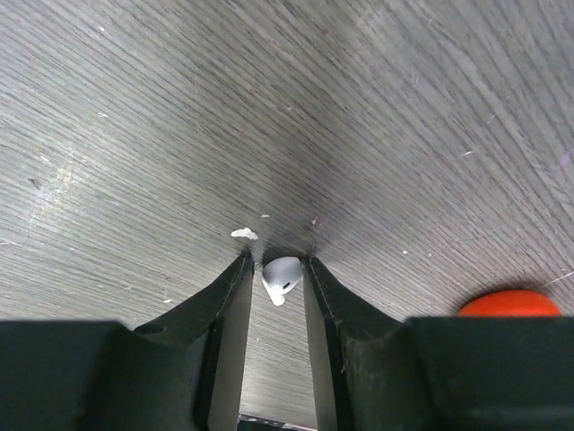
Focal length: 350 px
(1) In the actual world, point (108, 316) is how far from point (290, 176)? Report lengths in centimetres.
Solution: 12.8
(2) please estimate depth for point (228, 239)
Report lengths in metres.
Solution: 0.138
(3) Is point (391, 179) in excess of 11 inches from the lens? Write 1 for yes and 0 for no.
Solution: 0
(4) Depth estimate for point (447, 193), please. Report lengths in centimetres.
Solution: 12.4
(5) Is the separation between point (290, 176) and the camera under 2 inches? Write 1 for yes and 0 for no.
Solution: 0
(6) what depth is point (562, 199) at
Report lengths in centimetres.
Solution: 12.9
